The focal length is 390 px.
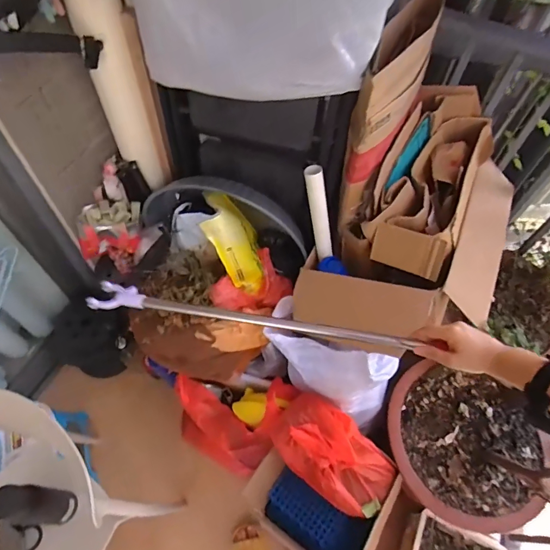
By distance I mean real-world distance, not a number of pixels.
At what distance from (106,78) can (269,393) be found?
2.667 ft

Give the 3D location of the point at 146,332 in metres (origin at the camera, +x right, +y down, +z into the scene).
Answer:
(-0.325, 0.146, 0.997)

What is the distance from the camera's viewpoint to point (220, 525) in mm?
1206

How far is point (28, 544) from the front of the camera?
786mm

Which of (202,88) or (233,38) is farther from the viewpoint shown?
(202,88)

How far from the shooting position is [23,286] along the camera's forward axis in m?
1.238

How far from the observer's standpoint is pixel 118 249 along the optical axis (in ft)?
3.478

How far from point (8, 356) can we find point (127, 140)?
821mm

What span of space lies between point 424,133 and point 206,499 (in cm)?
122.3

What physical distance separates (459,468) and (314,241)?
25.68 inches

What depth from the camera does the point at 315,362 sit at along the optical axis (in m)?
0.920

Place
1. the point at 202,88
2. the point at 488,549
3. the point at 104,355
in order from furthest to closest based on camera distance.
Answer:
the point at 104,355 > the point at 488,549 > the point at 202,88

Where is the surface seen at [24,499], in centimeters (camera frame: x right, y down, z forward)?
(-44.9, 40.2, 70.8)

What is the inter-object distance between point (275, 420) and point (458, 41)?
106.6 centimetres

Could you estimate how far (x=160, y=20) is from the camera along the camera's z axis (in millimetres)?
651

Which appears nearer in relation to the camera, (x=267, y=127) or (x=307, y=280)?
(x=267, y=127)

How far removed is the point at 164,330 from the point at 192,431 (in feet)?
1.201

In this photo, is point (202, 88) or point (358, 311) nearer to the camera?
point (202, 88)

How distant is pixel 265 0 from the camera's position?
575mm

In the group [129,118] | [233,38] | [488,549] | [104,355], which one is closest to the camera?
[233,38]

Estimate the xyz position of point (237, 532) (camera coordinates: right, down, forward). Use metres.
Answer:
(-0.106, 0.734, 1.125)

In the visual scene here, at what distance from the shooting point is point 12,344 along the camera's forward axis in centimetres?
126.9

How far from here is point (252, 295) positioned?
102.0 centimetres
